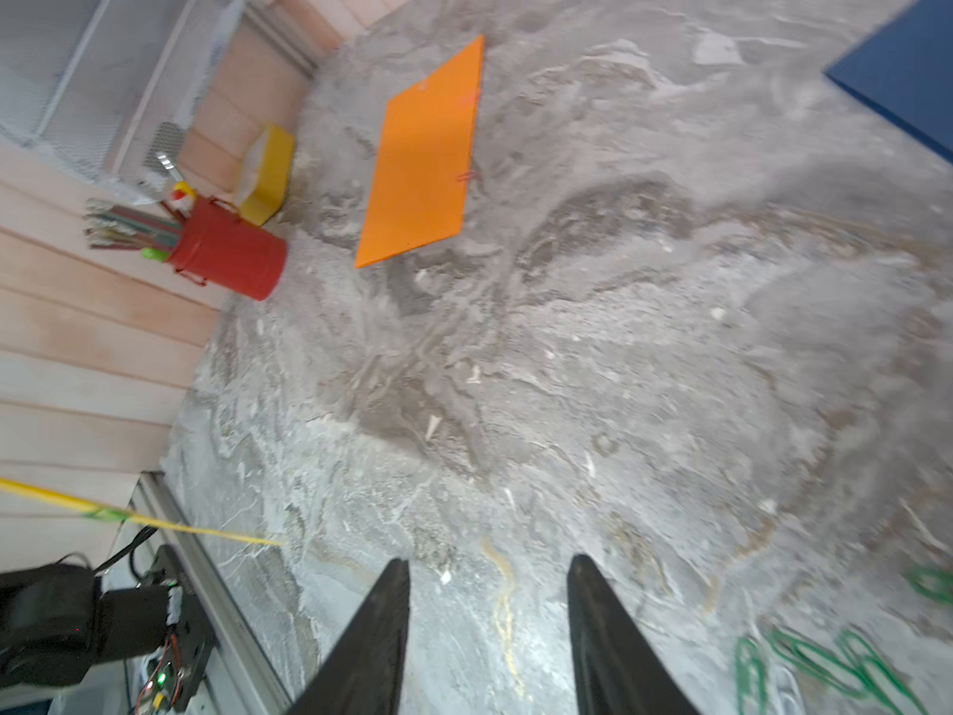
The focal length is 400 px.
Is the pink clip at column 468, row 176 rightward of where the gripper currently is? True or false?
false

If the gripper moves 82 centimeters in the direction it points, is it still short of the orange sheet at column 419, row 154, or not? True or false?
false

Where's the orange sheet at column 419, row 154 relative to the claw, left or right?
left

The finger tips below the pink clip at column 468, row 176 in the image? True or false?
true

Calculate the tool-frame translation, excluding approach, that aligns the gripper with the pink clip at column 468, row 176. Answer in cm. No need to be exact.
2 centimeters to the left / 6 centimeters up

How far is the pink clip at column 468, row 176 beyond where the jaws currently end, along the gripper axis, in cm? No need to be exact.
33 centimeters

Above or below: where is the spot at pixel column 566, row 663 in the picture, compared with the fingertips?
below

